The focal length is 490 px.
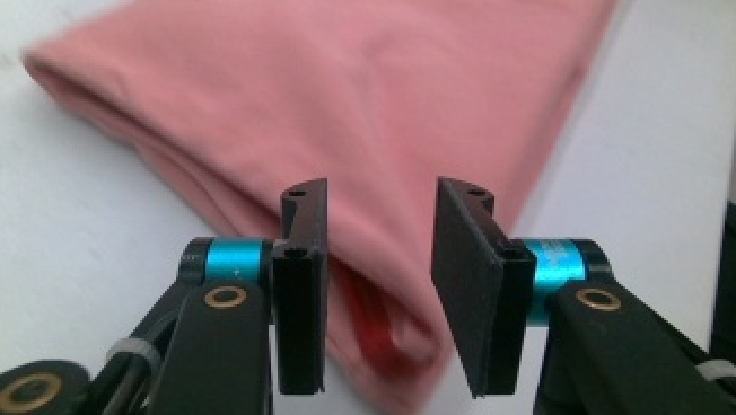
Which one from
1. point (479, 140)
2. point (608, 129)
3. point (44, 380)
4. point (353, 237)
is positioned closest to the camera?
point (44, 380)

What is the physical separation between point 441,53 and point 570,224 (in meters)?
0.092

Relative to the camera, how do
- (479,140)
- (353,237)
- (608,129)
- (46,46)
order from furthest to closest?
(608,129) → (479,140) → (46,46) → (353,237)

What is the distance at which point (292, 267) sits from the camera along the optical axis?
0.075 m

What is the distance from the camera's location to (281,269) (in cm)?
7.5

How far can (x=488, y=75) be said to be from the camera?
21.8 centimetres

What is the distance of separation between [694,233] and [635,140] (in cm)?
4.6

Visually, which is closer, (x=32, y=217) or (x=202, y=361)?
(x=202, y=361)

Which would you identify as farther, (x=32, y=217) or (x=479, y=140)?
(x=479, y=140)

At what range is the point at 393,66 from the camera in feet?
0.667

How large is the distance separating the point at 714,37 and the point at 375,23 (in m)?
0.195

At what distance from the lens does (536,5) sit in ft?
0.847

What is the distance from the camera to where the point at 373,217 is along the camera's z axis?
0.464ft

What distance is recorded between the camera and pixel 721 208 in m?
0.202

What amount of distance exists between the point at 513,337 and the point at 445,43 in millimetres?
171

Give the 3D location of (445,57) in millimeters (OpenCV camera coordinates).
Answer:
(34, -65, 217)

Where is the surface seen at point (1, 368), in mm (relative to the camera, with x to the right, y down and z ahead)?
(-93, 41, 117)

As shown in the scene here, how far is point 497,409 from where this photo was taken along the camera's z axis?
0.454 feet

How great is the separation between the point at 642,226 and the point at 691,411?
5.93 inches

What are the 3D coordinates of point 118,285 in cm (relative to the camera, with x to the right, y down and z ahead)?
(-7.1, 2.2, 13.5)

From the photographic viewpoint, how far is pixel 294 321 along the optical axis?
78 millimetres

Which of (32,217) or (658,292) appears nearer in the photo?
(32,217)
